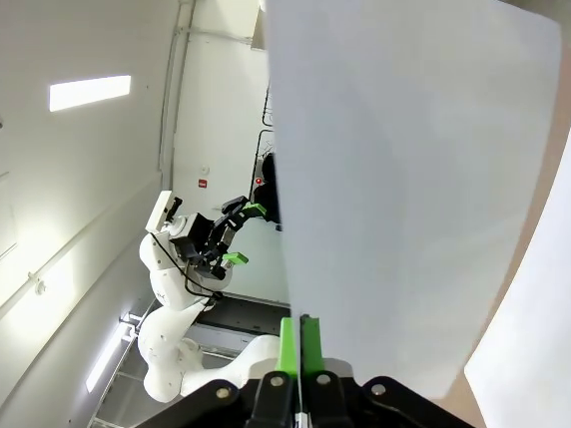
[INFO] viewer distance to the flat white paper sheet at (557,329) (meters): 0.2
